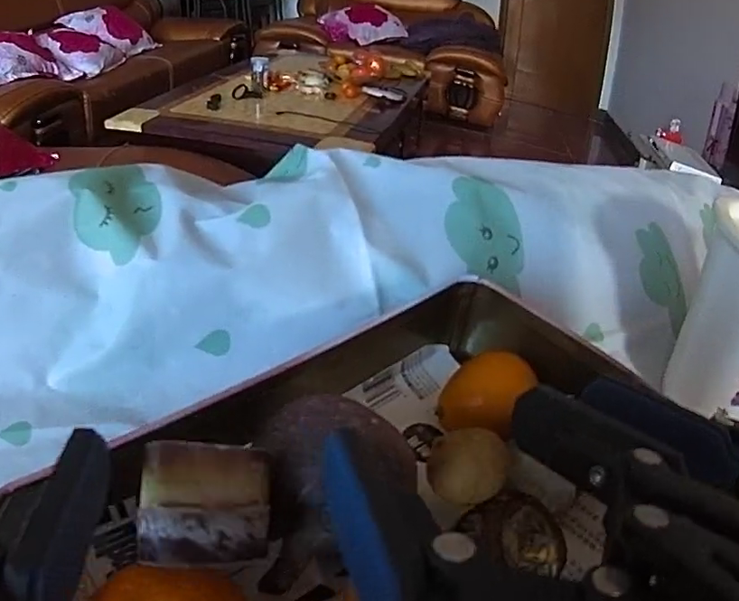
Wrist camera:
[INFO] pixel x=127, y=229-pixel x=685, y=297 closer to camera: Pixel x=127, y=229
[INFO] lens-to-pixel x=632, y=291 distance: 27.8 centimeters
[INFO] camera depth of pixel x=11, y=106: 153.3 centimeters
